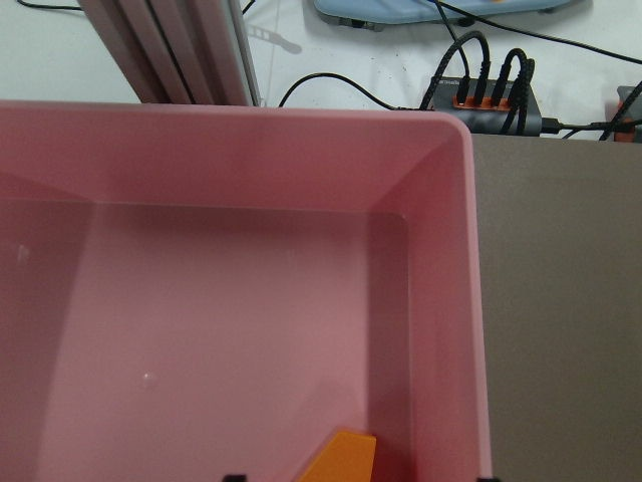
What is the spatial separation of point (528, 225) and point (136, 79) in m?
0.248

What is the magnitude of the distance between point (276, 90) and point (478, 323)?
34.9cm

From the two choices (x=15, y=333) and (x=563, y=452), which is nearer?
(x=563, y=452)

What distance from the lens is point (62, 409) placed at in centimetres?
26.6

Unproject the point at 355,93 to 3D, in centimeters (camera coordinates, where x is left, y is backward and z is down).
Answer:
(-3.3, -45.5, -14.3)

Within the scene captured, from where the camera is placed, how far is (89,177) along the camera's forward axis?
0.276 metres

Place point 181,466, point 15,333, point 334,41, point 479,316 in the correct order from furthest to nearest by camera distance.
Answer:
point 334,41 → point 15,333 → point 181,466 → point 479,316

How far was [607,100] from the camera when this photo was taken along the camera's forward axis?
17.91 inches

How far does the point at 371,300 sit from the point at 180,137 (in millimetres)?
145

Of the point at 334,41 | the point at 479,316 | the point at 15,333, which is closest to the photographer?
the point at 479,316

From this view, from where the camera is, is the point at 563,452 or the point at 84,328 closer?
the point at 563,452

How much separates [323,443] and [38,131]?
8.74 inches

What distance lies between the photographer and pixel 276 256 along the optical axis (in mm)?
294

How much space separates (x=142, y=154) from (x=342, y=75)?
27.1cm

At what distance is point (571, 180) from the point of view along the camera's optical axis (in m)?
0.309

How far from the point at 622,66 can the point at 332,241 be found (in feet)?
1.266

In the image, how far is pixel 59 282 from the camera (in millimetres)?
289

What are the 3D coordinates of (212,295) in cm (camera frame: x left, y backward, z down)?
(6.8, -28.7, 3.5)

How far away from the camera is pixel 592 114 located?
45.0cm

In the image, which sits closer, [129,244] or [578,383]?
[578,383]

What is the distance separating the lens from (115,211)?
0.304m

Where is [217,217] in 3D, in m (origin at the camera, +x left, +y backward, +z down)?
(0.069, -0.303, -0.014)

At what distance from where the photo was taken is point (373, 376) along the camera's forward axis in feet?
0.888
